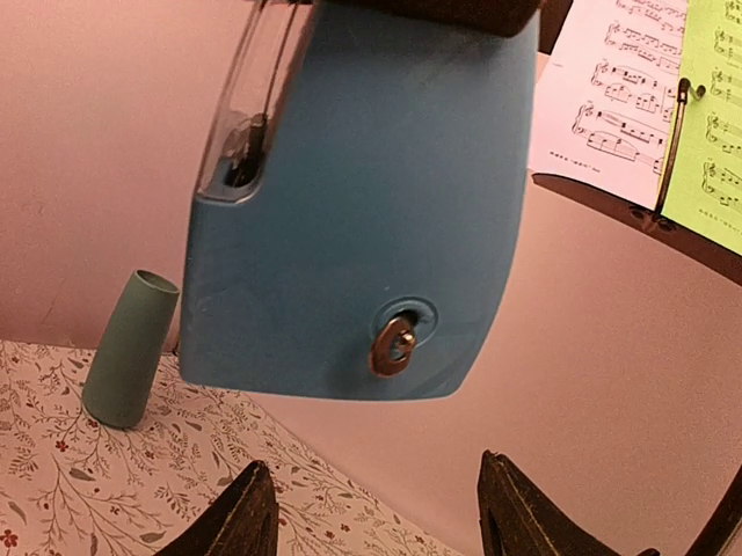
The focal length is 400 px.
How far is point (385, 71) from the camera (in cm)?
7.8
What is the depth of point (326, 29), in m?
0.07
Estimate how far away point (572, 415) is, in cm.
57.0
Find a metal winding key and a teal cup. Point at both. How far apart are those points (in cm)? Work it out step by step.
Metal winding key: pixel (393, 345), depth ≈ 11.1 cm
Teal cup: pixel (129, 349), depth ≈ 43.6 cm
Offset in the image plane ≈ 32.7 cm
Depth offset = 43.6 − 11.1 = 32.5 cm
Distance = √(offset in the image plane² + depth offset²) = √(32.7² + 32.5²) = 46.1 cm
